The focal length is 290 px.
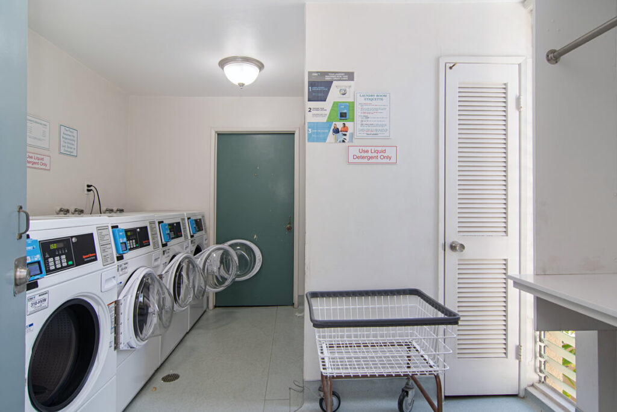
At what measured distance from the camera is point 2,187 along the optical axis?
35.5 inches

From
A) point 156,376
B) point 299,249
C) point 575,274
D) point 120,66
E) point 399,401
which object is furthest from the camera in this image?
point 299,249

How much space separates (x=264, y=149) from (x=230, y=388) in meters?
2.42

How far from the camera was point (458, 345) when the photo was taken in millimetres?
1794

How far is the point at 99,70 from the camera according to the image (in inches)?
109

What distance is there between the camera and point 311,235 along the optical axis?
5.81ft

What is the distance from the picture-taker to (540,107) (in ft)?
3.68

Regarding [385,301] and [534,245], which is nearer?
[534,245]

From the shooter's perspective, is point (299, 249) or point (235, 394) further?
point (299, 249)

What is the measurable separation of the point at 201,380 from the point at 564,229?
2273mm

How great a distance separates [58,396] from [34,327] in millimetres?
439

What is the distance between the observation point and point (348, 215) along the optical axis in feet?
5.83

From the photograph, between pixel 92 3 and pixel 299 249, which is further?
pixel 299 249

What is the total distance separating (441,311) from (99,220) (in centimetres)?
180

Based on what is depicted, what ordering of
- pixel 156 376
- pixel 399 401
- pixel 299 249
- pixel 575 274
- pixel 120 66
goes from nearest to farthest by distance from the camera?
pixel 575 274, pixel 399 401, pixel 156 376, pixel 120 66, pixel 299 249

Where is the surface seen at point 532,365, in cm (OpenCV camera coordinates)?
(140, 100, 183)

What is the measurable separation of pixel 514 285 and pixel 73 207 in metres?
3.14

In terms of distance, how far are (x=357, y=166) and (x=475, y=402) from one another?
1589 mm

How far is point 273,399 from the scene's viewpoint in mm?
1848

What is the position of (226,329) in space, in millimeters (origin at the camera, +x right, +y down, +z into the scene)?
(-803, 1214, 2875)

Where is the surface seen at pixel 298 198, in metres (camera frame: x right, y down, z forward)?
(-0.12, -0.09, 3.42)

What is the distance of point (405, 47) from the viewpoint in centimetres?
179

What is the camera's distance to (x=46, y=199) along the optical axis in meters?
2.26
